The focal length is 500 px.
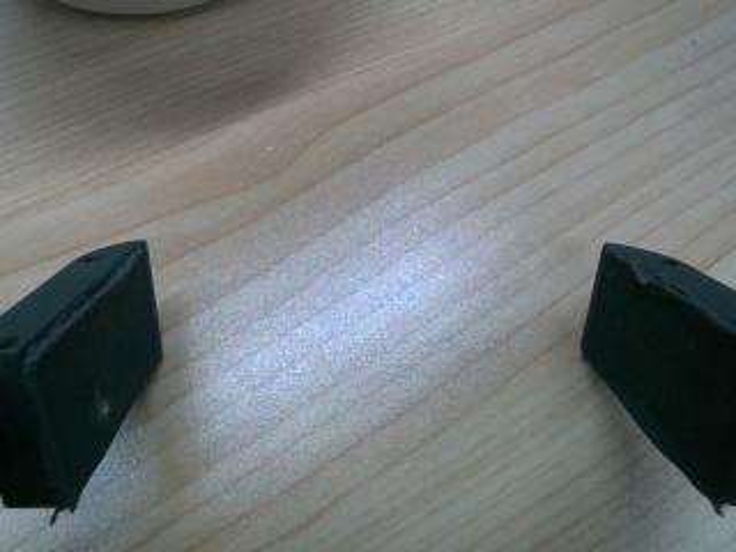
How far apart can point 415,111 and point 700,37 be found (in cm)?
8.6

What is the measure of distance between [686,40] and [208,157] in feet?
0.442

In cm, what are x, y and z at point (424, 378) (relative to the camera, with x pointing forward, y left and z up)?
(9.9, -1.1, -2.0)

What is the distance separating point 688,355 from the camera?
69 mm

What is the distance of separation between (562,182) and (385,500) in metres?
0.082

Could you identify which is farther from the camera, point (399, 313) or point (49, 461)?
point (399, 313)

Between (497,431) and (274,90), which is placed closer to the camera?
(497,431)

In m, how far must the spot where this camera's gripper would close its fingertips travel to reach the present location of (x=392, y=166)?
0.029

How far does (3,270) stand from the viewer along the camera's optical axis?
0.102 metres

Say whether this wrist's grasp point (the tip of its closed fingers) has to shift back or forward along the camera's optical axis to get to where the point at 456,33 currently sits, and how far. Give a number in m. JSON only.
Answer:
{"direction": "forward", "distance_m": 0.027}

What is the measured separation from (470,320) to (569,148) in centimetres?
5.3

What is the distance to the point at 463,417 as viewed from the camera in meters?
0.097

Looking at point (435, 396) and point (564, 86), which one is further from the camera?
point (564, 86)

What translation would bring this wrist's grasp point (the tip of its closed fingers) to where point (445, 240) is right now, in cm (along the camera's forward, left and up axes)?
(0.0, -1.3, 1.0)

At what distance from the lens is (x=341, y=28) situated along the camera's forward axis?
137 millimetres

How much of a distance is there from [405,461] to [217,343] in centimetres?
4.3

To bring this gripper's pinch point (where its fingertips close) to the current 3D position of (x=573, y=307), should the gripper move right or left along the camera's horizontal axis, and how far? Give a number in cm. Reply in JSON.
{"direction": "right", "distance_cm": 4.0}

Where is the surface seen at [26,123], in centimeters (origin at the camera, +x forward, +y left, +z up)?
(11.8, 8.4, 3.8)

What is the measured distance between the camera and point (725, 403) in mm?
64

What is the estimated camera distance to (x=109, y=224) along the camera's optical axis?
4.25 inches

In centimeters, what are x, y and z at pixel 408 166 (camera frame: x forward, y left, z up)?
(11.9, -0.9, 2.6)

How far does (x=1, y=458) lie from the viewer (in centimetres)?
6.0

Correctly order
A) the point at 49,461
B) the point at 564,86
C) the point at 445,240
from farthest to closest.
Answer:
the point at 564,86 > the point at 445,240 > the point at 49,461

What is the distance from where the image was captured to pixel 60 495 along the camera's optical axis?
63 millimetres

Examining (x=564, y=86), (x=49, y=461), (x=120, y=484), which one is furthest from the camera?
(x=564, y=86)

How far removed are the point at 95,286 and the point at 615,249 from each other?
3.24 inches

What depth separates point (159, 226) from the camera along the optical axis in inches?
4.28
